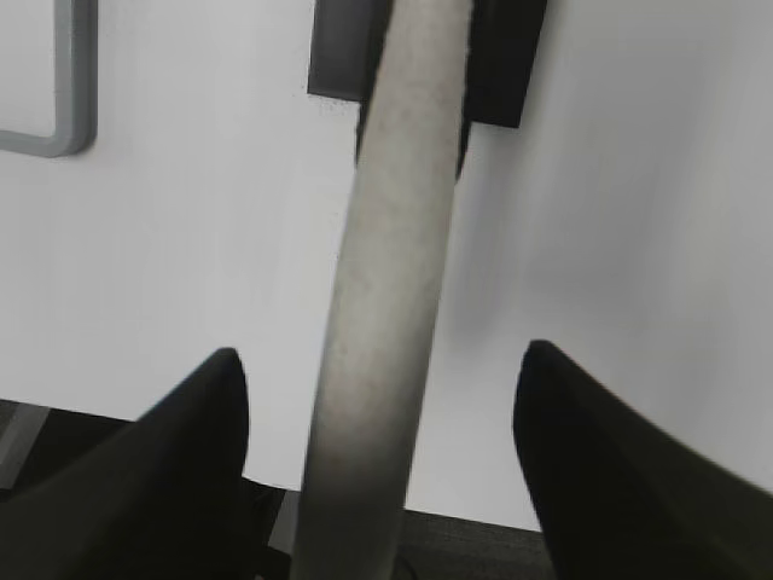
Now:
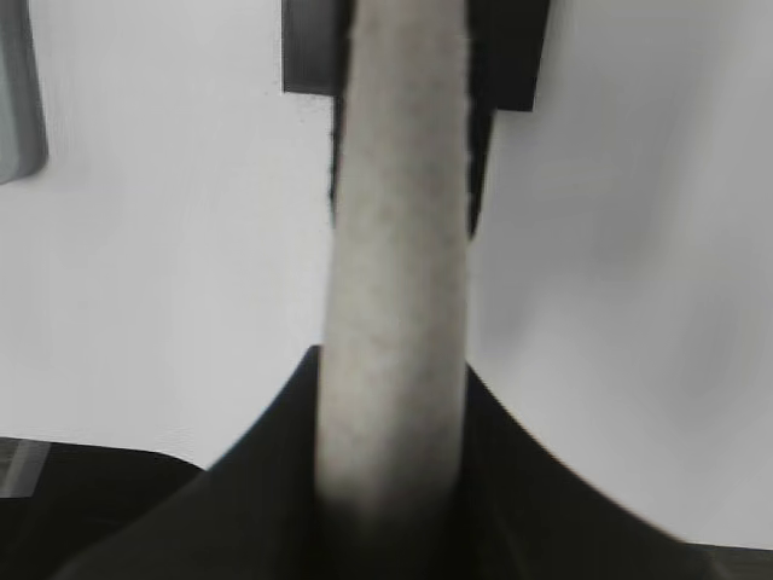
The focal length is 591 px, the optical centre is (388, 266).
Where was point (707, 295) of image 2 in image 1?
[668, 304]
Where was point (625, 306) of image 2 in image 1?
[595, 309]
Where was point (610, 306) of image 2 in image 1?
[583, 308]
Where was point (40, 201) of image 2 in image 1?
[83, 177]
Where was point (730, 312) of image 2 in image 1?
[688, 321]
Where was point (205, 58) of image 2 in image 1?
[244, 62]
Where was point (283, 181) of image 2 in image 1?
[300, 174]
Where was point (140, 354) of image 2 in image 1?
[155, 327]
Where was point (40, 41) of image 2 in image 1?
[103, 37]
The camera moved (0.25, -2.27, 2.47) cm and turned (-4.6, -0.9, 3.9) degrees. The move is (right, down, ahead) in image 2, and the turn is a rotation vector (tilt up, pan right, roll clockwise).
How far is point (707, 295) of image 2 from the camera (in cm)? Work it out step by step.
In image 1: (668, 304)
Lens distortion: small
Corrected for the turn = (668, 304) rotated by (4.6, 0.9, -3.9) degrees = (680, 237)
Parallax in y = 237 - 295 = -58 px
Pixels from centre = 237 - 266 = -29 px
Depth = (focal length · move down - pixels from centre · move ahead) / parallax = (591 · (-2.27) - (-29) · 2.47) / (-58) = (-1341.57 - (-71.63)) / (-58) = -1269.94 / (-58) = 21.9 cm
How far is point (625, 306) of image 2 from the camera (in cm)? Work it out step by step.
In image 1: (595, 309)
Lens distortion: small
Corrected for the turn = (595, 309) rotated by (4.6, 0.9, -3.9) degrees = (606, 247)
Parallax in y = 247 - 306 = -59 px
Pixels from centre = 247 - 266 = -19 px
Depth = (focal length · move down - pixels from centre · move ahead) / parallax = (591 · (-2.27) - (-19) · 2.47) / (-59) = (-1341.57 - (-46.93)) / (-59) = -1294.64 / (-59) = 21.9 cm
